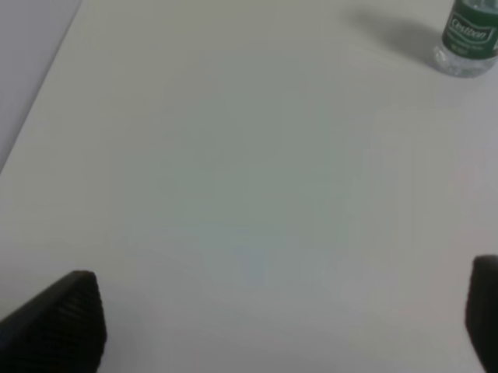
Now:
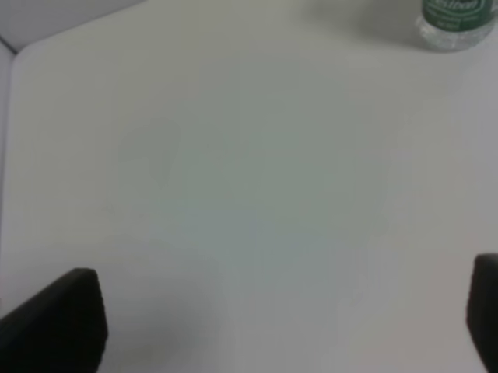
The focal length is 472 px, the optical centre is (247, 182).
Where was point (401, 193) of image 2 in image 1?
[389, 151]
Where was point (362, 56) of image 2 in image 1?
[388, 61]
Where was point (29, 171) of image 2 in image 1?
[98, 58]
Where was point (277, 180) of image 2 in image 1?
[297, 118]
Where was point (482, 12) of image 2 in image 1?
[487, 46]
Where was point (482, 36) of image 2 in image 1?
[480, 70]
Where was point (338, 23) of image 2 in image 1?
[378, 36]
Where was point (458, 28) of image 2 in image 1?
[466, 54]
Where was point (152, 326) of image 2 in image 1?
[166, 181]
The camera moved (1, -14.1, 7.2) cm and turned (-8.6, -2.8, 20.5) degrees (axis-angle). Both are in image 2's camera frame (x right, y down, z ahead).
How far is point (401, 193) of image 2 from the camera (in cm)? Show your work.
Same point in image 1: (389, 151)
Lens distortion: small
With the camera's turn undone = (389, 151) rotated by (8.6, 2.8, -20.5) degrees = (385, 24)
Disparity in y = 24 - 193 = -169 px
Pixels from centre = 24 - 182 = -158 px
Depth = (focal length · move down - pixels from centre · move ahead) / disparity = (472 · (-14.1) - (-158) · 7.2) / (-169) = (-6655.2 - (-1137.6)) / (-169) = -5517.6 / (-169) = 32.6 cm
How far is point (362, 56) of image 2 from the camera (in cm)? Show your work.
Same point in image 1: (388, 61)
Lens distortion: small
With the camera's turn undone = (388, 61) rotated by (8.6, 2.8, -20.5) degrees = (354, -69)
Disparity in y = -69 - 56 = -125 px
Pixels from centre = -69 - 182 = -251 px
Depth = (focal length · move down - pixels from centre · move ahead) / disparity = (472 · (-14.1) - (-251) · 7.2) / (-125) = (-6655.2 - (-1807.2)) / (-125) = -4848 / (-125) = 38.8 cm
